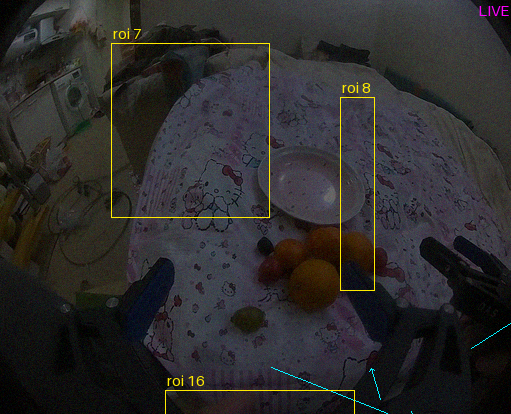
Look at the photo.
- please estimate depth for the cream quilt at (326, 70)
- Approx. 41.6 in.
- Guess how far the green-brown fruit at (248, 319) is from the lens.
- Approx. 7.0 in.
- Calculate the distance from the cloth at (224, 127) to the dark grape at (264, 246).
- Approx. 12.3 in.
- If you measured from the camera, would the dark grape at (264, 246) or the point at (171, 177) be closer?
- The dark grape at (264, 246).
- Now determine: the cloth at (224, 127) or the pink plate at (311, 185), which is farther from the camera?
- The cloth.
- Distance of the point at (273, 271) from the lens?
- Approx. 8.7 in.
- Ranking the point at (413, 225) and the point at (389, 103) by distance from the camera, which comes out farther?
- The point at (389, 103).
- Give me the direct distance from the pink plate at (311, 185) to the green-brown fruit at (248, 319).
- Approx. 10.5 in.
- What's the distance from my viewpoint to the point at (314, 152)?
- Approx. 15.7 in.
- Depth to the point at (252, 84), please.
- Approx. 24.5 in.
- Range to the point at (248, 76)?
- Approx. 25.3 in.
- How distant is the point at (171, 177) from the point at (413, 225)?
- Approx. 19.5 in.
